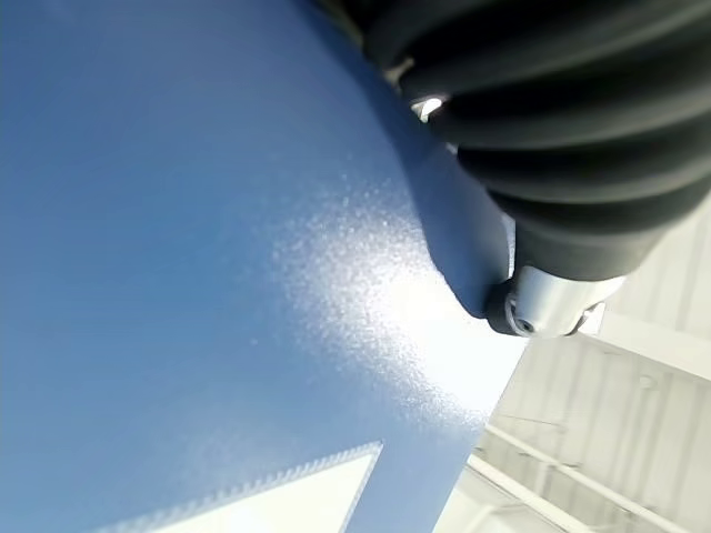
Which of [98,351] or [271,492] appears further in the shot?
[271,492]

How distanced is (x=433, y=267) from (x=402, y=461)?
0.063m

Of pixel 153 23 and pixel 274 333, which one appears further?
pixel 274 333

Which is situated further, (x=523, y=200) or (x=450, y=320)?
(x=450, y=320)

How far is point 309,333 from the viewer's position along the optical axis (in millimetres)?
69

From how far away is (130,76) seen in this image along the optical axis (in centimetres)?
4.0

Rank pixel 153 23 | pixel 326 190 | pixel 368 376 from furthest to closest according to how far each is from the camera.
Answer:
pixel 368 376, pixel 326 190, pixel 153 23

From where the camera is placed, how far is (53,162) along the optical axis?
3.8cm

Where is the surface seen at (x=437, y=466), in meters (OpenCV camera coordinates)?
(0.025, 0.062, 0.118)

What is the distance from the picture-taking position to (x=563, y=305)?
7.5 cm

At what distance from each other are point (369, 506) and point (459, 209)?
0.090 m

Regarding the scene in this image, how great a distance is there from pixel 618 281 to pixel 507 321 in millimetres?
28

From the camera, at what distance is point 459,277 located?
0.092 meters

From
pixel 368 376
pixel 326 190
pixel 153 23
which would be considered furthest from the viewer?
pixel 368 376

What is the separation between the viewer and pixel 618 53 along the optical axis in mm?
41

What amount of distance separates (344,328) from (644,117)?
5.9 centimetres

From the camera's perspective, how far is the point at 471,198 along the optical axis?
86 millimetres

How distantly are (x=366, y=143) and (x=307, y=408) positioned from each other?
0.055 m

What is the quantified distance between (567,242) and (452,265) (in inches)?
1.19

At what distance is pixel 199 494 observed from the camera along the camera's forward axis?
65mm

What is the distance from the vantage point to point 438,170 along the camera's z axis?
77 mm

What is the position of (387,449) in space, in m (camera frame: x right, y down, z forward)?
(0.006, 0.047, 0.100)

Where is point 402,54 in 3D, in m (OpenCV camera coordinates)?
(0.006, -0.036, 0.055)
